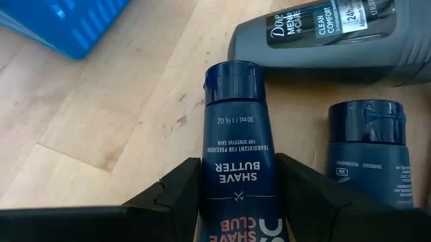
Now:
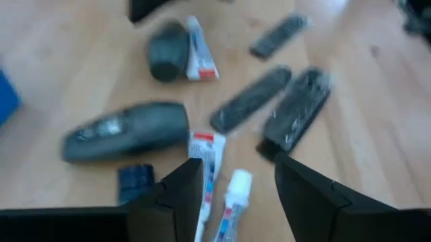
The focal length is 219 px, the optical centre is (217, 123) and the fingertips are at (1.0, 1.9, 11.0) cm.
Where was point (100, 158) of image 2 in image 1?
[297, 75]
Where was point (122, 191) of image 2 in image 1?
[364, 143]
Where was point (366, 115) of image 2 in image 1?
out of view
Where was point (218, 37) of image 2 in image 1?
out of view
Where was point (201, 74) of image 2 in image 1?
out of view
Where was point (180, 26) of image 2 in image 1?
out of view
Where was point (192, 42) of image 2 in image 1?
out of view
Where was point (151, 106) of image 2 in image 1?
out of view
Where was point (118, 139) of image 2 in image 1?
[358, 45]
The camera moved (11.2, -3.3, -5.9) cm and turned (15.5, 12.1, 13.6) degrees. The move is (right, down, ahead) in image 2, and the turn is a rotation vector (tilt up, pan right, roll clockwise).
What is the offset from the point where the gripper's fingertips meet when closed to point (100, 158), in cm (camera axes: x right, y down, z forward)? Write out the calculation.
In image 1: (297, 75)
Lens distortion: small
Without the rotation = (297, 75) rotated by (-15.5, -12.1, -13.6) degrees = (241, 125)
Shift in x = 241 - 100 = 141 px
Pixels from centre = 241 - 217 = 24 px
Depth = (focal length * move right - pixels from centre * move ahead) / shift = (219 * 11.2 - 24 * (-5.9)) / 141 = (2452.8 - (-141.6)) / 141 = 2594.4 / 141 = 18.4 cm
Right of the camera: about -10.0 cm
Down from the camera: about 3.0 cm
From the fingertips = (right, down, depth) - fingertips = (-10.0, 3.0, 18.4) - (1.0, 1.9, 11.0) = (-11.0, 1.1, 7.4) cm
Would closing now pinch that exact spot? no
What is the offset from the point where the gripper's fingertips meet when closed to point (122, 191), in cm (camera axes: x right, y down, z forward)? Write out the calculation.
In image 1: (364, 143)
Lens distortion: small
Without the rotation = (364, 143) rotated by (-15.5, -12.1, -13.6) degrees = (316, 171)
Shift in x = 316 - 122 = 194 px
Pixels from centre = 316 - 217 = 99 px
Depth = (focal length * move right - pixels from centre * move ahead) / shift = (219 * 11.2 - 99 * (-5.9)) / 194 = (2452.8 - (-584.1)) / 194 = 3036.9 / 194 = 15.7 cm
Right of the camera = (x - centre x) * depth / focal length = (122 - 217) * 15.7 / 219 = -6.8 cm
Down from the camera = (y - centre y) * depth / focal length = (191 - 123) * 15.7 / 219 = 4.9 cm
From the fingertips = (right, down, depth) - fingertips = (-6.8, 4.9, 15.7) - (1.0, 1.9, 11.0) = (-7.8, 3.0, 4.7) cm
Would closing now pinch that exact spot? no
